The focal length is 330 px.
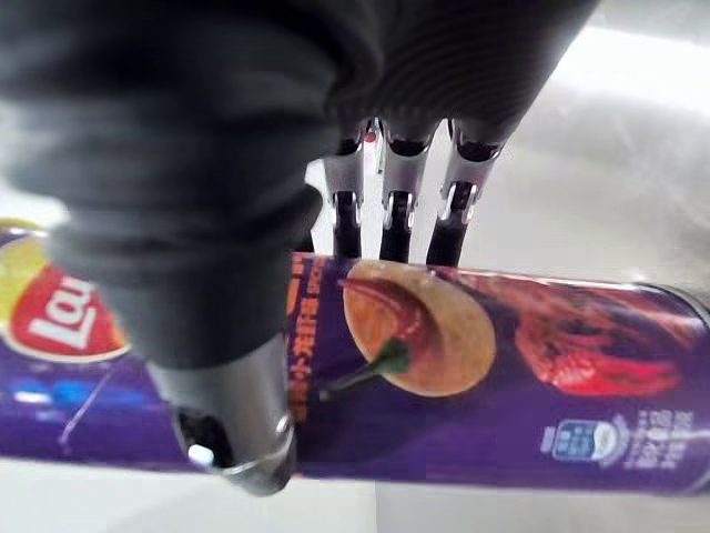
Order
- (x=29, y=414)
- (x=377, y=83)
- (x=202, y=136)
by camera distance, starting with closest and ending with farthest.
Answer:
(x=202, y=136)
(x=377, y=83)
(x=29, y=414)

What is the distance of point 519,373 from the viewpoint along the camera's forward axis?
91mm

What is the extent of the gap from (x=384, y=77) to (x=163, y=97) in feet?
0.131

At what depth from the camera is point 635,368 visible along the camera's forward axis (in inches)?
3.63

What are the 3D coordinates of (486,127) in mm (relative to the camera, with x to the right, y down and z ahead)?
(38, -42, 93)

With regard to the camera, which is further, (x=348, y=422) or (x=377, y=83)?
(x=348, y=422)

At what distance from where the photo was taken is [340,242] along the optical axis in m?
0.155

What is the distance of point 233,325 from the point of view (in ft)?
0.189

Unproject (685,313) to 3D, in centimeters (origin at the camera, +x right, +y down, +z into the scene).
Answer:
(10.3, 1.0, 10.3)

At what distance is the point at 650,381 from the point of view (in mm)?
91

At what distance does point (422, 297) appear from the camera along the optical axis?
0.100 meters

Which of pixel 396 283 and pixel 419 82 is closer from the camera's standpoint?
pixel 419 82

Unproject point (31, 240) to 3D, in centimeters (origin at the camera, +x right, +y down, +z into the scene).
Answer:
(-9.3, -1.2, 9.9)

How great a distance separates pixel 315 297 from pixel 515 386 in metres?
0.059

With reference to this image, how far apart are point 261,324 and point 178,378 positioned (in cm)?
1.8

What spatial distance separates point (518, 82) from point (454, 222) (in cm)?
7.6

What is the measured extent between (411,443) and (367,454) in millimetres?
12

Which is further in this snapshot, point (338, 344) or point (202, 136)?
point (338, 344)

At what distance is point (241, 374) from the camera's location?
0.204ft

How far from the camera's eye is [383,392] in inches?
3.48

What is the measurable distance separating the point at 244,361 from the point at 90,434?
2.32 inches

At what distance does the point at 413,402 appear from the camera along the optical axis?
0.088m

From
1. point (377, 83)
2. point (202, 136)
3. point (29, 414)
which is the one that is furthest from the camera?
point (29, 414)
